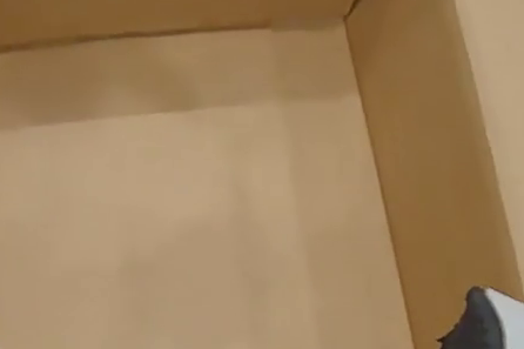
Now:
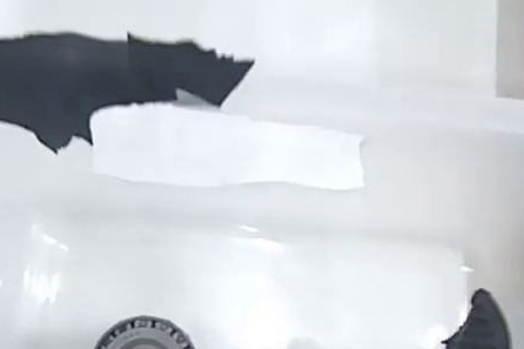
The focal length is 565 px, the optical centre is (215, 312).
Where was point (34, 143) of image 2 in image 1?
out of view
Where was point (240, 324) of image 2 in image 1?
out of view
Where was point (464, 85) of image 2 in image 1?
out of view
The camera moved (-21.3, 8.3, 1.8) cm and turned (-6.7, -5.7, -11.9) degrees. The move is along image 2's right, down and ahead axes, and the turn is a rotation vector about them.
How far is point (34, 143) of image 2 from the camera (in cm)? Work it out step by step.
Match in image 1: out of view, so can't triangulate
Estimated depth ≈ 17.3 cm
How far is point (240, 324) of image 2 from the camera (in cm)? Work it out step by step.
Match in image 1: out of view, so can't triangulate
Estimated depth ≈ 21.0 cm
